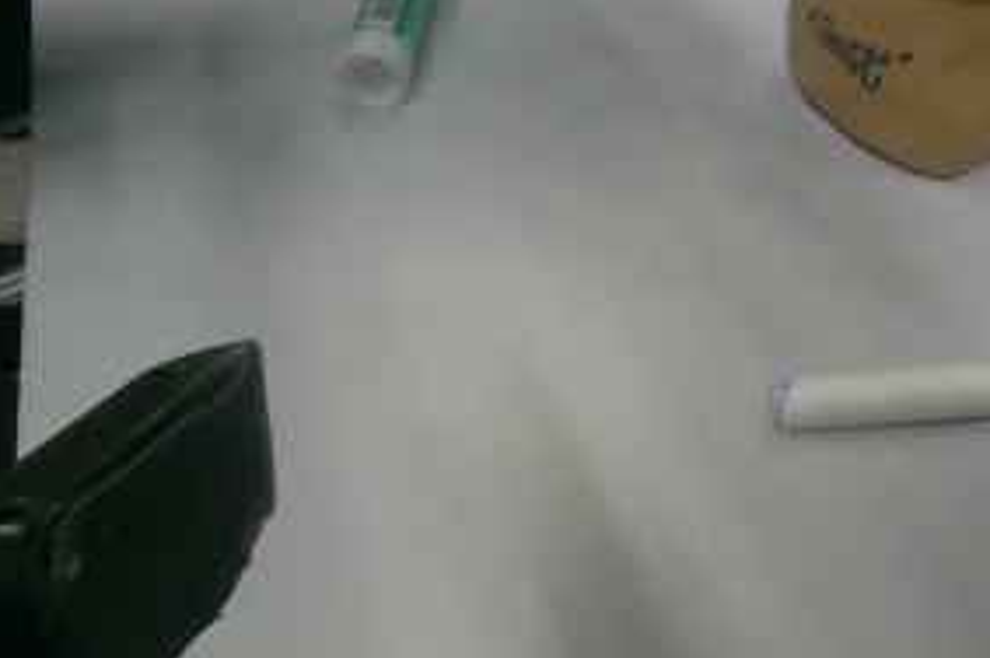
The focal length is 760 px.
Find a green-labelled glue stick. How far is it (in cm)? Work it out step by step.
Position in the image: (393, 5)
Edge pixels: (362, 1), (432, 23)
Size in pixels = √((432 - 362)² + (23 - 1)²) = 73 px
Real size ≈ 2.7 cm
Depth = focal length · real size / size in pixels = 760 · 2.7 / 73 = 28.1 cm
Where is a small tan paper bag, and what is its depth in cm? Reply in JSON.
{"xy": [970, 29], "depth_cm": 18.0}
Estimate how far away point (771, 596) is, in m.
0.160
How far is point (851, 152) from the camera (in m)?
0.231
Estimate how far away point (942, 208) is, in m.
0.212
